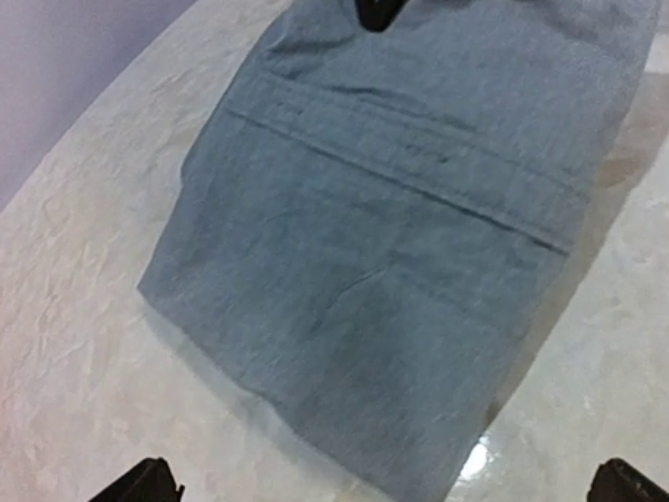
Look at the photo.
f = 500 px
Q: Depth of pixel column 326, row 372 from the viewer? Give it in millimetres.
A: 215 millimetres
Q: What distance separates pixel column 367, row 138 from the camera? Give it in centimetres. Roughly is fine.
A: 24 centimetres
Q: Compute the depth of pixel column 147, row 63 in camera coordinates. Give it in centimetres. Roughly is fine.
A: 49 centimetres
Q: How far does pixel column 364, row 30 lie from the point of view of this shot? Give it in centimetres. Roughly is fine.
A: 26 centimetres
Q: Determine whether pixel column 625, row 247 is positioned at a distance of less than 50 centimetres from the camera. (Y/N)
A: Y
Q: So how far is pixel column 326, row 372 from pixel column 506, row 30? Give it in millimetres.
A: 180 millimetres
